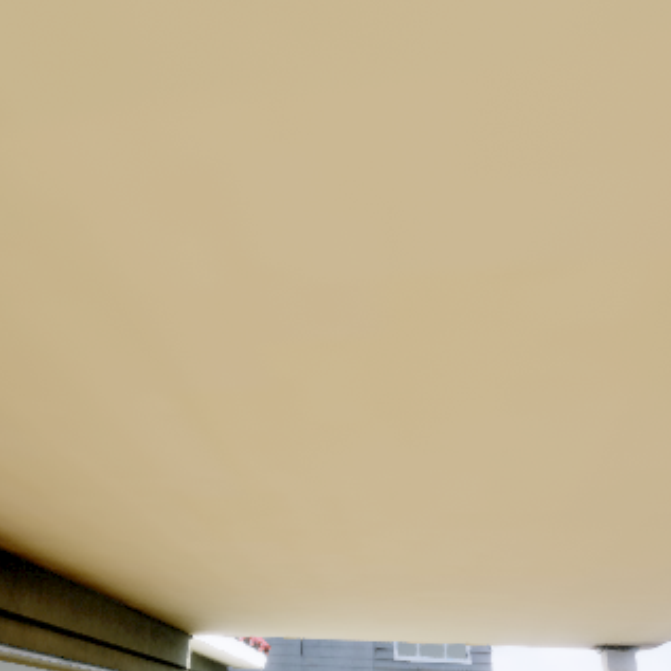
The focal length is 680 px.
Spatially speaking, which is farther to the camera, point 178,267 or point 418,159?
point 178,267

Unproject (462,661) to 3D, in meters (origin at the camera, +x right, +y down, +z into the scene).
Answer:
(3.31, 8.63, 17.26)

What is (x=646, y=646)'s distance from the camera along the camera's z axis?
420 centimetres

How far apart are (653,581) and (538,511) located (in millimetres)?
1059

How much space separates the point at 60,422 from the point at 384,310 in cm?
85

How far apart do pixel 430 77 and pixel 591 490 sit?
53.9 inches

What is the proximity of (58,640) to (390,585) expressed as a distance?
159 centimetres

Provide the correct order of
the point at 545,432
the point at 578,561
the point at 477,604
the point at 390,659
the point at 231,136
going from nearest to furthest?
the point at 231,136, the point at 545,432, the point at 578,561, the point at 477,604, the point at 390,659

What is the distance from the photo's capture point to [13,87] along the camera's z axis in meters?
0.75

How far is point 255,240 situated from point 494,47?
15.3 inches

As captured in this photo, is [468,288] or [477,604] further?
[477,604]

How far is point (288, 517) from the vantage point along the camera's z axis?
2.09 meters

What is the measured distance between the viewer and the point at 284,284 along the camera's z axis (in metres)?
1.05

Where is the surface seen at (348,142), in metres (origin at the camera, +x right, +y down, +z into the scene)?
(0.01, -0.22, 0.82)

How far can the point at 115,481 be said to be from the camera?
1839 millimetres

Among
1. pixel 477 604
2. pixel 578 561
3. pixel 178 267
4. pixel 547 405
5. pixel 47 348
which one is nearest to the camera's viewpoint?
pixel 178 267

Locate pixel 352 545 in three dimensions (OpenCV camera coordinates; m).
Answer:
(0.05, 0.75, 2.35)

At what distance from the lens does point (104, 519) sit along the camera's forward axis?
85.5 inches

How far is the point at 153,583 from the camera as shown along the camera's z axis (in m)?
3.08

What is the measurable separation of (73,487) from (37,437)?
0.38 meters

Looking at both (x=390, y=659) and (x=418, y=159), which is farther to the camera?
(x=390, y=659)

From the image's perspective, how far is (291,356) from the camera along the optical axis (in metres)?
1.23

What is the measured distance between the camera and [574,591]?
2888mm
